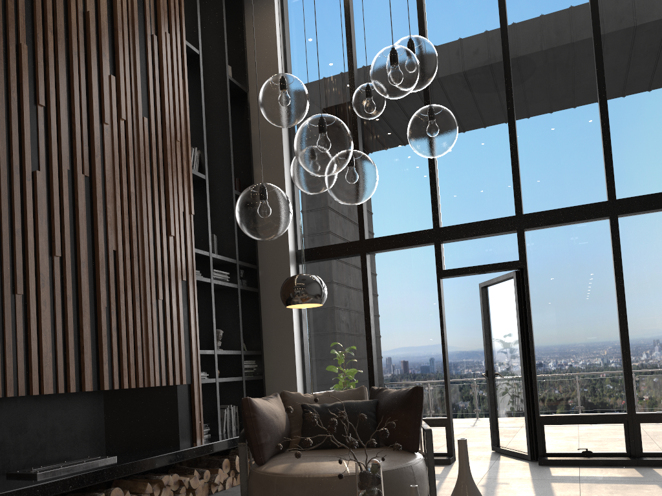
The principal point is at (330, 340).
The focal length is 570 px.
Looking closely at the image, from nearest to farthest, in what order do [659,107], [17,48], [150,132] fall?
[17,48], [150,132], [659,107]

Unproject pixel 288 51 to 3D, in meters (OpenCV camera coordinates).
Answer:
(-0.53, -3.55, 6.97)

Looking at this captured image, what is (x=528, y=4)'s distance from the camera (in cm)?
590

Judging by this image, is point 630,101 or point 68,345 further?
point 630,101

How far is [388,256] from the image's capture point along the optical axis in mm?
6444

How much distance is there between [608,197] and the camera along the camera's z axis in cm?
546

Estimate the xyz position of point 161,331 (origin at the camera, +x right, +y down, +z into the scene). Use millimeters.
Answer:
(-1458, -73, 4880)

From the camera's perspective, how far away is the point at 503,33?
19.3ft

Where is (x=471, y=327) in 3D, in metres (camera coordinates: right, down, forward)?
(5.81, -0.51, 23.36)

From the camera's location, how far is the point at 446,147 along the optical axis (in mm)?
2614

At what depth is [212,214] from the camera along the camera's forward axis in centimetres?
651

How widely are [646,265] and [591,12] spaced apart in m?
2.55

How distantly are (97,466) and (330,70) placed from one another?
5234mm

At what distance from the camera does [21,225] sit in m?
3.69

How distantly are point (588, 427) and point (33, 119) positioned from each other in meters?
5.41

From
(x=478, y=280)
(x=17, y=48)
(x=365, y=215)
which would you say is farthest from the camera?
(x=478, y=280)

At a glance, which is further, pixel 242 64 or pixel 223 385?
pixel 242 64

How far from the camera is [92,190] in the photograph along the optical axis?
430 cm

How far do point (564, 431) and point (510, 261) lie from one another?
1.79m

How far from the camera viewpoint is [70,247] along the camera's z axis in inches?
160

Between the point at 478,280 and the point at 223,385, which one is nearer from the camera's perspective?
the point at 223,385

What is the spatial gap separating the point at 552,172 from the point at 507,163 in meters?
0.46

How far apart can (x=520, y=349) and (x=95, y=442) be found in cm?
414
